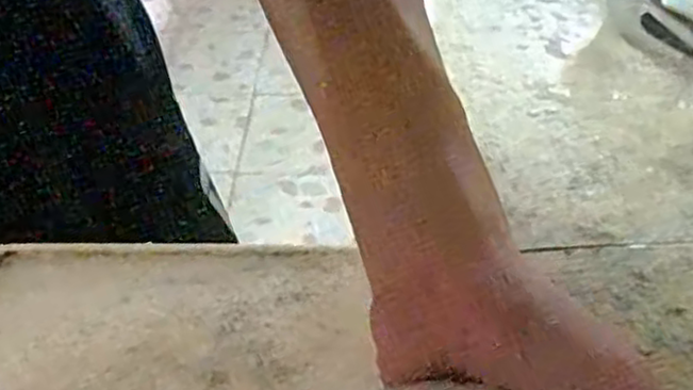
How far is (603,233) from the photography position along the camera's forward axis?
16.81 inches

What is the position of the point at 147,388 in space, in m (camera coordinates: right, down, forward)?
(-0.097, 0.094, 0.363)

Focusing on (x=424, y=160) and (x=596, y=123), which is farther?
(x=596, y=123)

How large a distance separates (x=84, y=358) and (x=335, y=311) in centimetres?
12.9

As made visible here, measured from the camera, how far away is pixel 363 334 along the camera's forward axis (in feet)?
1.259

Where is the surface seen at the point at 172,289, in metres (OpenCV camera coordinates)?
(-0.096, 0.052, 0.410)

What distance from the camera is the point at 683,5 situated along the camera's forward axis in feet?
1.601

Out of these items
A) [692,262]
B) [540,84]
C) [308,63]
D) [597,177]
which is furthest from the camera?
[540,84]

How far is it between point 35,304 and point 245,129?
1449 millimetres

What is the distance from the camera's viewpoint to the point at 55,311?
399 mm

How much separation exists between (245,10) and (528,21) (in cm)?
163.7

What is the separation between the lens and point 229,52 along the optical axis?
1.989 m

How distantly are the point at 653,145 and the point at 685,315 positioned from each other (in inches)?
5.47

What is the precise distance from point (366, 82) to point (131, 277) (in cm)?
19.2

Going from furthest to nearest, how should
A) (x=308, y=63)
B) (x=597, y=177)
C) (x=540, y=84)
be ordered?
(x=540, y=84) > (x=597, y=177) > (x=308, y=63)

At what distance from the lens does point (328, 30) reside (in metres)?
0.323

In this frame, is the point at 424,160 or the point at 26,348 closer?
the point at 424,160

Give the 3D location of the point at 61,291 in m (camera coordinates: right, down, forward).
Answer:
(-0.159, 0.053, 0.410)

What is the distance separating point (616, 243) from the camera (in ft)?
1.380

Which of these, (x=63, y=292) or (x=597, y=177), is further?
(x=597, y=177)

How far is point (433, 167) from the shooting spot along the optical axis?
28.5 centimetres

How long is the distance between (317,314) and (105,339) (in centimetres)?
11.1

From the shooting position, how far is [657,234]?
42.6cm
